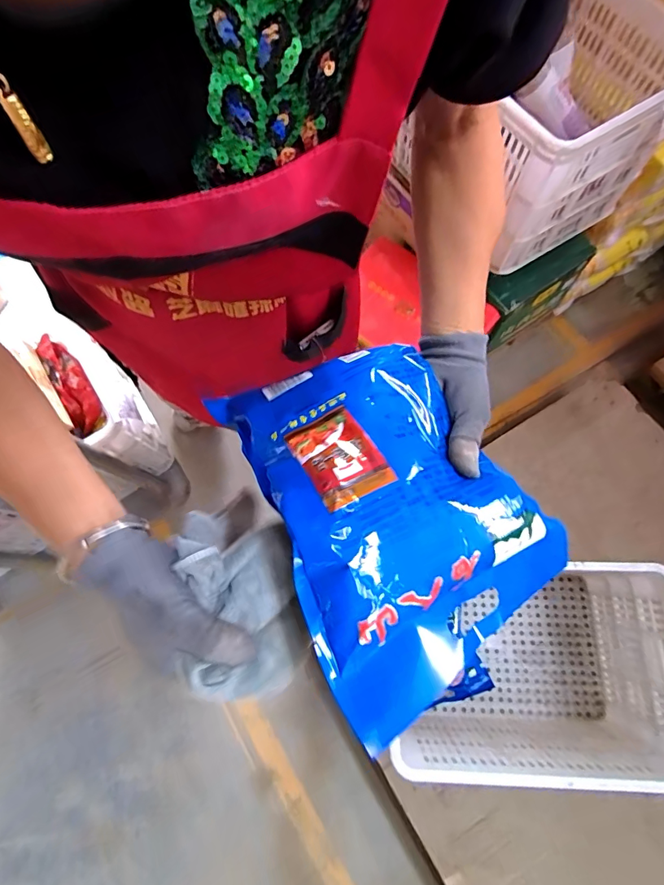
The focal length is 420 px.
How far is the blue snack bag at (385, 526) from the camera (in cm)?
31.6
